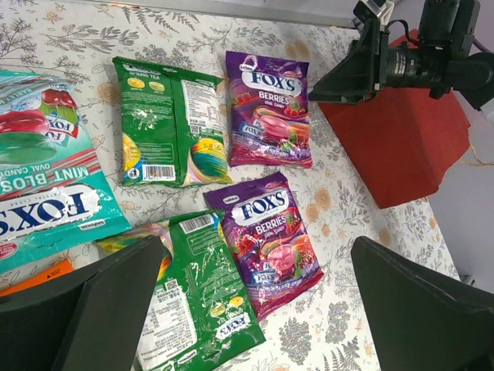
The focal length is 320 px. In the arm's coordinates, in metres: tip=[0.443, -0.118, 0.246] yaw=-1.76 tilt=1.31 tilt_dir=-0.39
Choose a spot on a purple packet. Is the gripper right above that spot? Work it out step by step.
Purple packet: pixel (267, 86)
Going straight down, the gripper lands at: (121, 283)
Error right in the picture ~ 0.157 m
Error up in the picture ~ 0.302 m
Picture right, in the arm's axes = (cos(yaw), sin(yaw)) = (cos(-1.76), sin(-1.76)) = (-0.188, -0.982)
Picture up, in the arm's axes = (-sin(yaw), cos(yaw)) = (0.982, -0.188)
Move = error right * picture right + error up * picture up = 0.157 * (-0.188, -0.982) + 0.302 * (0.982, -0.188) = (0.267, -0.211) m
New position = tip + move = (0.443, -0.118) + (0.267, -0.211) = (0.710, -0.329) m
Distance to move = sqrt(0.267**2 + (-0.211)**2) = 0.340 m
Lined up (within 0.02 m)? 0.340 >= 0.02, so no
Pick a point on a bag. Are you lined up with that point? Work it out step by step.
Bag: pixel (59, 205)
Going straight down, the gripper lands at: (121, 283)
Error right in the picture ~ -0.070 m
Error up in the picture ~ 0.063 m
Picture right, in the arm's axes = (cos(yaw), sin(yaw)) = (cos(-1.76), sin(-1.76)) = (-0.188, -0.982)
Picture up, in the arm's axes = (-sin(yaw), cos(yaw)) = (0.982, -0.188)
Move = error right * picture right + error up * picture up = -0.070 * (-0.188, -0.982) + 0.063 * (0.982, -0.188) = (0.075, 0.057) m
New position = tip + move = (0.443, -0.118) + (0.075, 0.057) = (0.518, -0.061) m
Distance to move = sqrt(0.075**2 + 0.057**2) = 0.094 m
Lined up (within 0.02 m)? 0.094 >= 0.02, so no
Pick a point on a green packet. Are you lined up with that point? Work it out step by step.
Green packet: pixel (172, 128)
Going straight down, the gripper lands at: (121, 283)
Error right in the picture ~ 0.021 m
Error up in the picture ~ 0.174 m
Picture right, in the arm's axes = (cos(yaw), sin(yaw)) = (cos(-1.76), sin(-1.76)) = (-0.188, -0.982)
Picture up, in the arm's axes = (-sin(yaw), cos(yaw)) = (0.982, -0.188)
Move = error right * picture right + error up * picture up = 0.021 * (-0.188, -0.982) + 0.174 * (0.982, -0.188) = (0.167, -0.053) m
New position = tip + move = (0.443, -0.118) + (0.167, -0.053) = (0.610, -0.171) m
Distance to move = sqrt(0.167**2 + (-0.053)**2) = 0.175 m
Lined up (within 0.02 m)? 0.175 >= 0.02, so no
